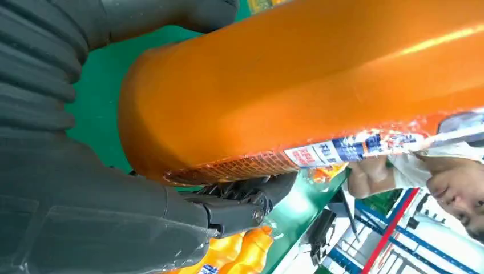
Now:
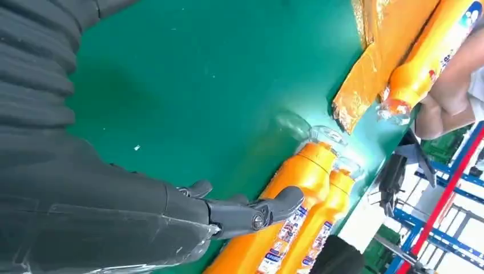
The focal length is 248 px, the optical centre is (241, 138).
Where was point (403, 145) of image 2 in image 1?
[334, 202]
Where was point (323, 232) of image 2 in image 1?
out of view
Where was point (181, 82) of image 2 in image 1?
[104, 158]
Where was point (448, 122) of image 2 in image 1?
[374, 186]
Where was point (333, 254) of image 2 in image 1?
out of view
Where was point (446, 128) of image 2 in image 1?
[372, 190]
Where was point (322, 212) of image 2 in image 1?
[237, 267]
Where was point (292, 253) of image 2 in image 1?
out of view
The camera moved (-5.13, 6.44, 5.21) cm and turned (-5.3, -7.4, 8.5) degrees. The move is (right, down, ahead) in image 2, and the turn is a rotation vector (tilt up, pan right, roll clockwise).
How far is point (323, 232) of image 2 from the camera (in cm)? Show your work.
In image 1: out of view, so can't triangulate
Depth ≈ 41.6 cm
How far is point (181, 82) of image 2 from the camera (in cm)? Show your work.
In image 1: (104, 158)
Lens distortion: small
With the camera's turn undone = (104, 158) rotated by (5.3, 7.4, -8.5) degrees = (146, 151)
Parallax in y = 151 - 82 = 69 px
Pixels from centre = 151 - 138 = 13 px
Depth = (focal length × move down - pixels from centre × move ahead) / parallax = (248 × 6.44 - 13 × 5.21) / 69 = (1597.12 - 67.73) / 69 = 1529.39 / 69 = 22.2 cm
